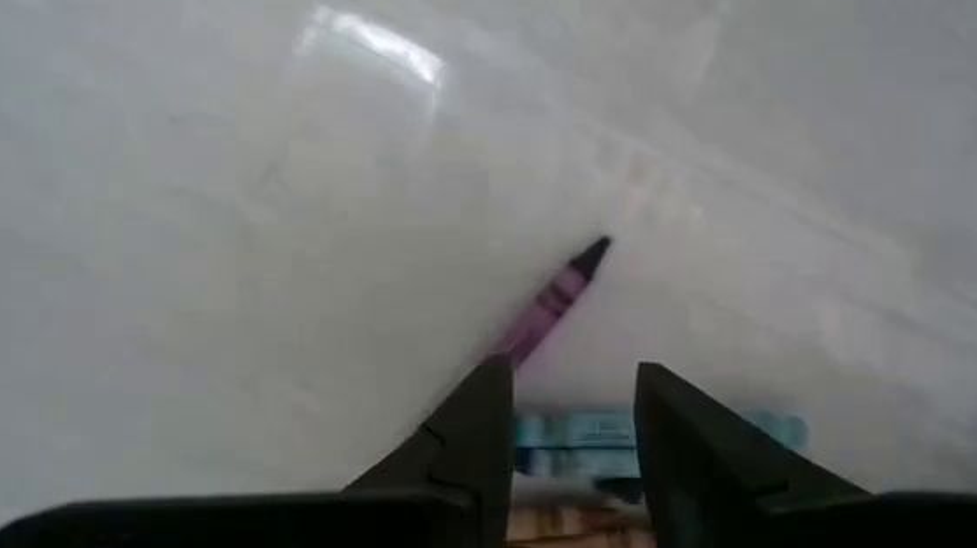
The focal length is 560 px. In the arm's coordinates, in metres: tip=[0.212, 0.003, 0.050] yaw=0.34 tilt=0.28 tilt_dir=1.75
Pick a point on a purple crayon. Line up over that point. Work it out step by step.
Purple crayon: at (561, 292)
Where the gripper would land: (555, 340)
Offset right in the image: about 0.001 m
Offset up in the image: about 0.014 m
Image right, in the arm's axes = (cos(yaw), sin(yaw)) = (cos(0.34), sin(0.34)) = (0.943, 0.333)
Image up, in the arm's axes = (-sin(yaw), cos(yaw)) = (-0.333, 0.943)
Move = offset right * image right + offset up * image up = 0.001 * (0.943, 0.333) + 0.014 * (-0.333, 0.943) = (-0.004, 0.014) m
New position = tip + move = (0.212, 0.003) + (-0.004, 0.014) = (0.208, 0.017) m
Distance to move = sqrt((-0.004)^2 + 0.014^2) = 0.015 m
Lined up before moving (within 0.02 m)? 0.015 < 0.02, so yes
